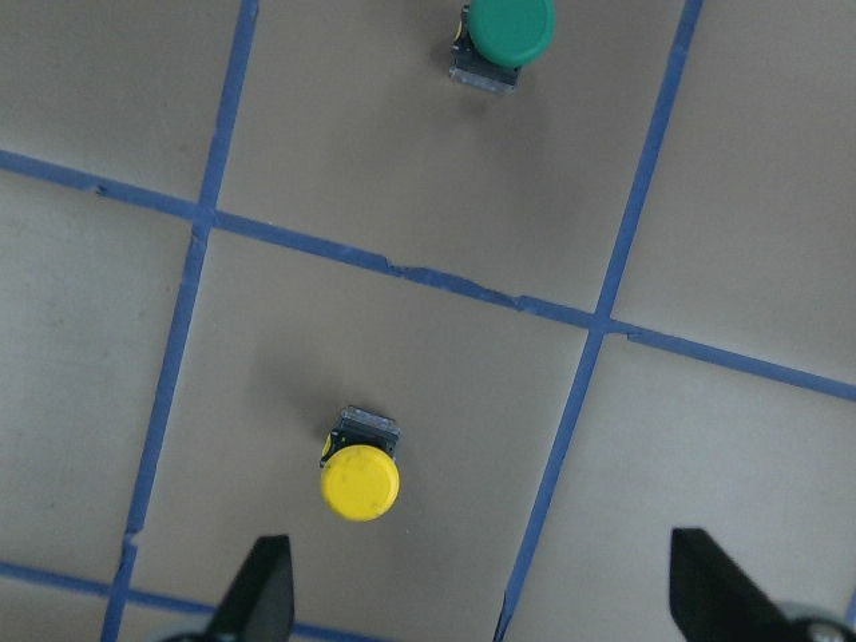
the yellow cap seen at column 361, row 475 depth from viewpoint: 0.30 meters
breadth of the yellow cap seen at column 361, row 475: 0.04 meters
